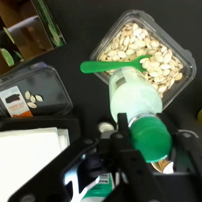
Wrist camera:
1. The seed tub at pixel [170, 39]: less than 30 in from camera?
yes
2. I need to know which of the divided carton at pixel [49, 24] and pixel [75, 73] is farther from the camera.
pixel [75, 73]
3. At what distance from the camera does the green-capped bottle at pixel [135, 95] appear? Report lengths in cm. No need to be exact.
~19 cm
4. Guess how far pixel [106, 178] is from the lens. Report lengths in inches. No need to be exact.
~16 in
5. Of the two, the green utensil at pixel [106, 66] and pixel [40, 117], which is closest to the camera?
the green utensil at pixel [106, 66]
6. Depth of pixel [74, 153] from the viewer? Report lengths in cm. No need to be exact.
~11 cm
